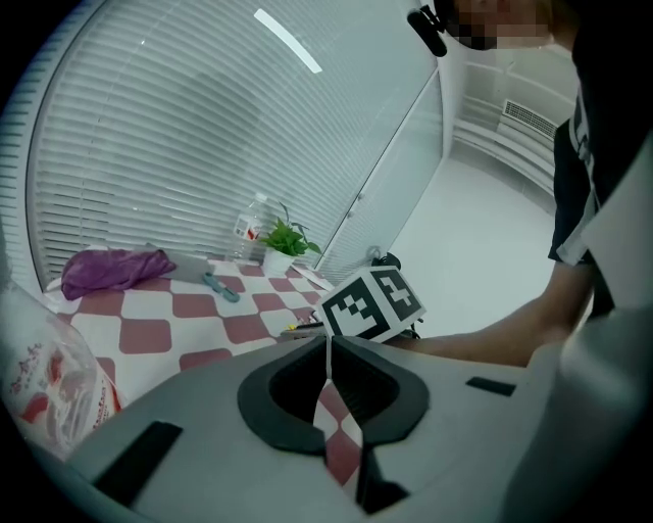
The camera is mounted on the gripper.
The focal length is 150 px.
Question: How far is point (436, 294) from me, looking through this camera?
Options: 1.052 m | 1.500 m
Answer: 1.500 m

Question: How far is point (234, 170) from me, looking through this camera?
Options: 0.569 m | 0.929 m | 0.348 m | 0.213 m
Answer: 0.348 m

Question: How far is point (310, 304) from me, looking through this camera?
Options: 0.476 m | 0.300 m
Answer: 0.476 m

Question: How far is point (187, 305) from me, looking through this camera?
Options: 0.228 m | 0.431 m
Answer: 0.228 m

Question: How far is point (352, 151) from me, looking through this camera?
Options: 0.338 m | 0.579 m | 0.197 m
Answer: 0.579 m

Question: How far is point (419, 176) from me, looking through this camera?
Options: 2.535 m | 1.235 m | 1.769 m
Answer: 1.235 m

